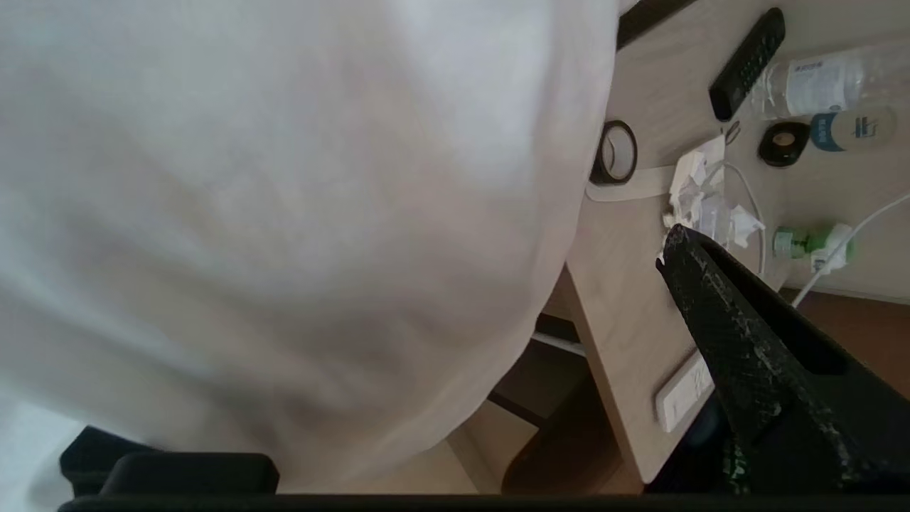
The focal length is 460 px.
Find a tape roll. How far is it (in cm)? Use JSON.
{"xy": [617, 148], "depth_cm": 38.6}
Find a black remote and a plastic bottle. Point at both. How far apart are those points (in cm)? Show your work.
Black remote: pixel (731, 86), depth ≈ 49.3 cm
Plastic bottle: pixel (842, 80), depth ≈ 48.8 cm
Gap in the image plane ≈ 11.7 cm
Depth gap = 49.3 − 48.8 = 0.5 cm
Distance = √(gap in the image plane² + depth gap²) = √(11.7² + 0.5²) = 11.7 cm
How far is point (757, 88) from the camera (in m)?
0.551
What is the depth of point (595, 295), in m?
0.417
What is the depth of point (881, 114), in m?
0.544
